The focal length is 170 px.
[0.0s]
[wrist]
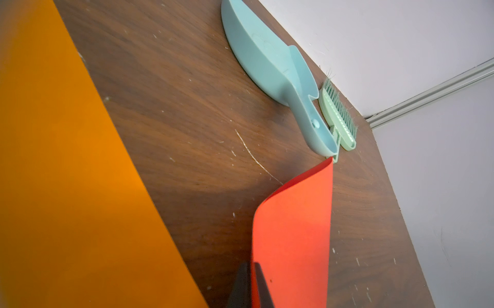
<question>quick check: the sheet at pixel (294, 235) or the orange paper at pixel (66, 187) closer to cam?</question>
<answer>the orange paper</answer>
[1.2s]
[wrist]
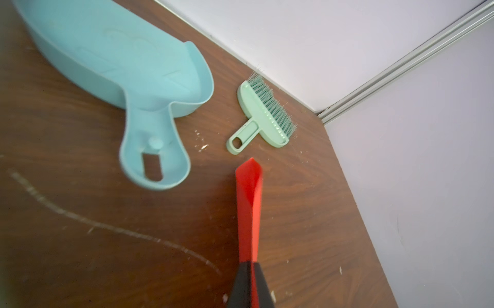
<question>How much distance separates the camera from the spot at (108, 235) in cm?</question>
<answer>~10.7 cm</answer>
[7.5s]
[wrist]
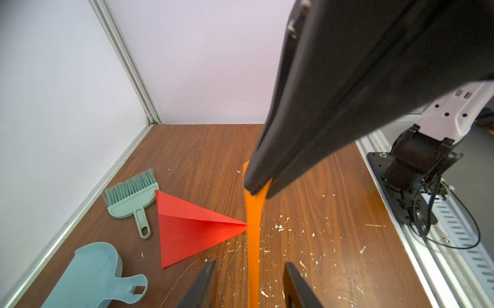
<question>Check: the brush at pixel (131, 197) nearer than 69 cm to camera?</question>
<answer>yes</answer>
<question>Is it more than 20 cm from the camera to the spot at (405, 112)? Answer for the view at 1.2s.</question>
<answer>yes</answer>
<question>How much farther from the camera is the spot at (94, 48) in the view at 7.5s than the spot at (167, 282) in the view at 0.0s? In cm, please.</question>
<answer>38.1 cm</answer>
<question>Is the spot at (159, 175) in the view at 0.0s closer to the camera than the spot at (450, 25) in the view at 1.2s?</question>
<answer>yes</answer>
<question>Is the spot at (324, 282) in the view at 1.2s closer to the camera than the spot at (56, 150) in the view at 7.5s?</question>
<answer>yes</answer>
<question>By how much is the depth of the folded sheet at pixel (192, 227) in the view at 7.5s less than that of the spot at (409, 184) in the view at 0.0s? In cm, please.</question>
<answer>12.5 cm</answer>
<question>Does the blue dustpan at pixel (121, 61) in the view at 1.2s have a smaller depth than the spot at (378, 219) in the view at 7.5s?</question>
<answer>yes</answer>
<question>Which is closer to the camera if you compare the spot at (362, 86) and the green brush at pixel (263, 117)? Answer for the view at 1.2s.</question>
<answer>the green brush at pixel (263, 117)</answer>
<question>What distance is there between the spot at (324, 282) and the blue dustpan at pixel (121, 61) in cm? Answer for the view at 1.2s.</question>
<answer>~32.9 cm</answer>
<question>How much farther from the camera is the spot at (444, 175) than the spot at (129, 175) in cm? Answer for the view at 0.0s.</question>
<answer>~37.4 cm</answer>
